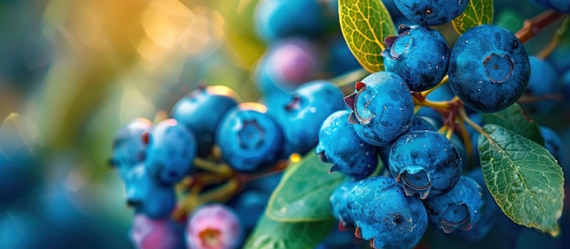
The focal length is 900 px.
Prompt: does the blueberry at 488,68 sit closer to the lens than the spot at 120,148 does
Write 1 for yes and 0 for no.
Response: 1

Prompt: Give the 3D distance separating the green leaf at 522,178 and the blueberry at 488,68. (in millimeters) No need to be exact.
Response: 20 mm.

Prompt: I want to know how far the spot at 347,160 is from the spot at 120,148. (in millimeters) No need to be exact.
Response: 70 mm.

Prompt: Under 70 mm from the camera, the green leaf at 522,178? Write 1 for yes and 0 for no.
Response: 0

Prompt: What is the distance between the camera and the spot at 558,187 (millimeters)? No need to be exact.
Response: 152 mm.

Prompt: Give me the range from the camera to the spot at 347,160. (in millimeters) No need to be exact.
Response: 165 mm.

